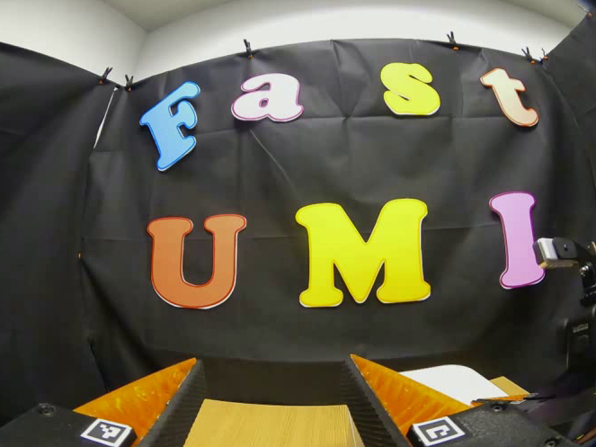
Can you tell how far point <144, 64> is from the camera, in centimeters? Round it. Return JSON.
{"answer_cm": 103}
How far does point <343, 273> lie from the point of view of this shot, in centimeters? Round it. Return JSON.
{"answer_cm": 71}
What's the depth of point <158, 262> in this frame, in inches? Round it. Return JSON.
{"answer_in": 30}
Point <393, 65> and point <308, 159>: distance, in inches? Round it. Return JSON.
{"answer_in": 20}
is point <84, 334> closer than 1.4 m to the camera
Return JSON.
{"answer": true}
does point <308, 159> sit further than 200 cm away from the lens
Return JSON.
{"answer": false}
